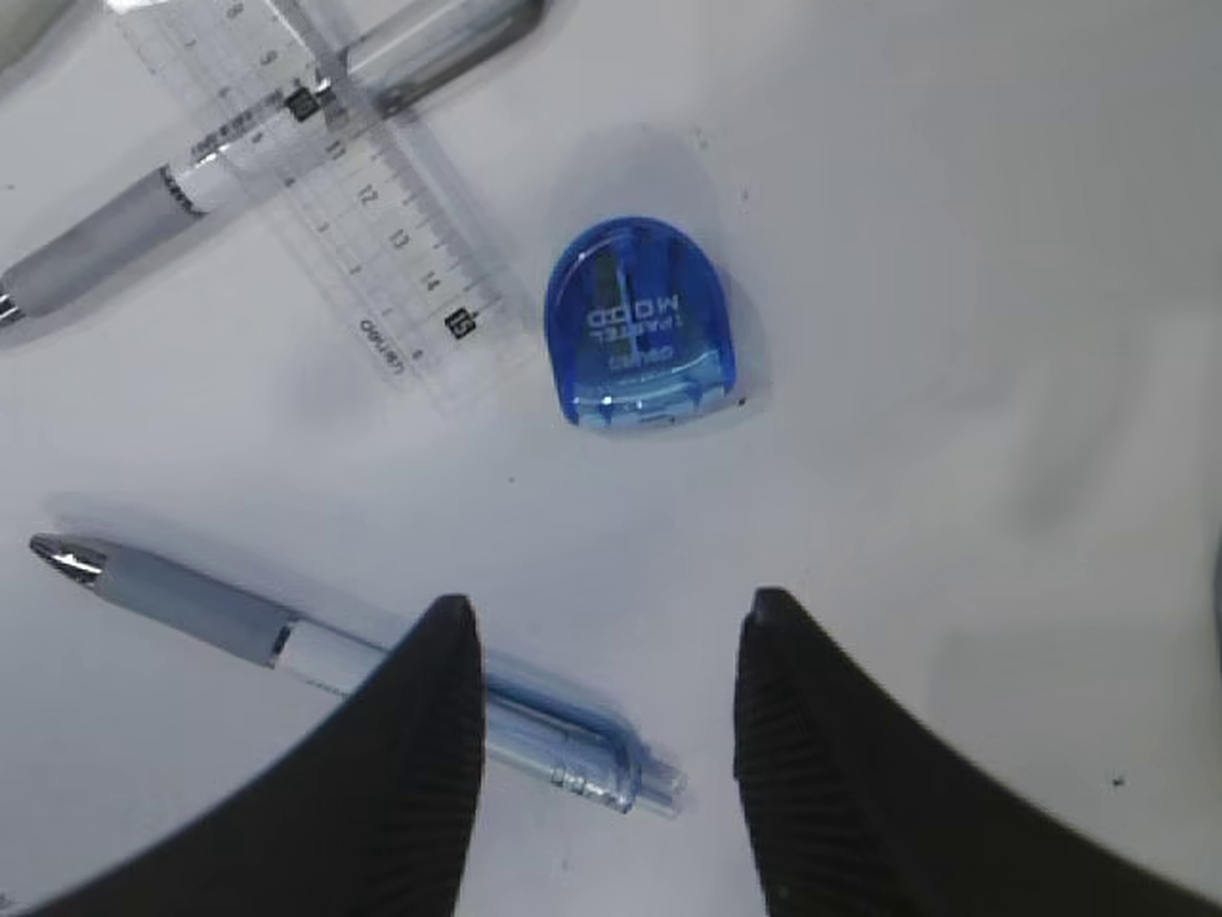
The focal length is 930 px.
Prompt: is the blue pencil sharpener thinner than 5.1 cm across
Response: Yes

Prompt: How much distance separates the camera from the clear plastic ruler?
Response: 17.9 cm

